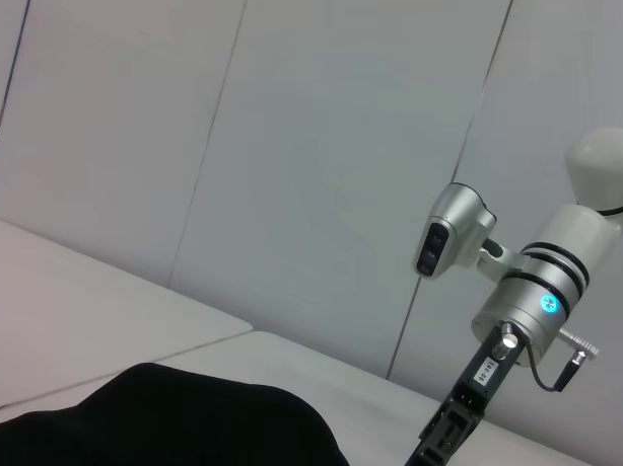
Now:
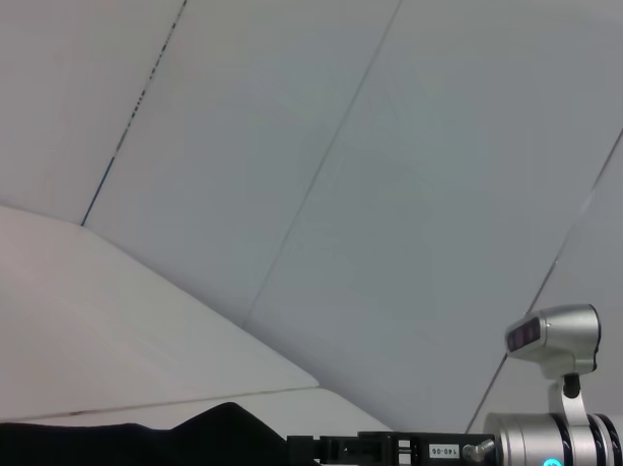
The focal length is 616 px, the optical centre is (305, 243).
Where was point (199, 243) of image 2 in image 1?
[106, 209]
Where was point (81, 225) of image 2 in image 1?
out of view
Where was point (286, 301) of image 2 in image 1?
[207, 252]
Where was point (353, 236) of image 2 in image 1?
[262, 176]
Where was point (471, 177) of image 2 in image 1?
[366, 98]
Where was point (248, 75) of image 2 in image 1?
[122, 23]
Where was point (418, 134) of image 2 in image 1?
[308, 61]
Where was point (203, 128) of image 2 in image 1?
[85, 87]
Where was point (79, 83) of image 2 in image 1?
out of view
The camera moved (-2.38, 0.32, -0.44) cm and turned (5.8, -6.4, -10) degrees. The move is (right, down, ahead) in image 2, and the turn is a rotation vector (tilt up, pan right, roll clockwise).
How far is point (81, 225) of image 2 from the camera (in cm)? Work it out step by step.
In image 1: out of view, so can't triangulate
Depth ≈ 114.6 cm
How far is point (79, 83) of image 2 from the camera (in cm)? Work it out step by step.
In image 1: out of view, so can't triangulate
Depth ≈ 102.4 cm
